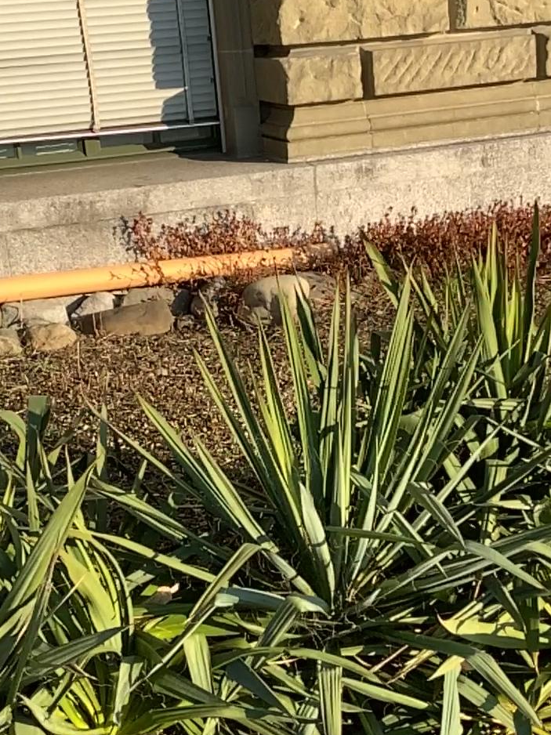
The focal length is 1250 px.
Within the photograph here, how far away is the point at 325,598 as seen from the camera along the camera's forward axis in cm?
239

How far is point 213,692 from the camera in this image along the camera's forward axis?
7.21 feet

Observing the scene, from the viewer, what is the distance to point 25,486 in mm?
2110

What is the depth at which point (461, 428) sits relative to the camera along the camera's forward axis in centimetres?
257

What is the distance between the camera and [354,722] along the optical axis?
7.86 ft

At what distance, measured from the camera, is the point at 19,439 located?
2134mm

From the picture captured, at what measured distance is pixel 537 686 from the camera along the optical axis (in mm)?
2336

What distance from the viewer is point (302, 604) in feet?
7.43

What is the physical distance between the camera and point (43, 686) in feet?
7.03
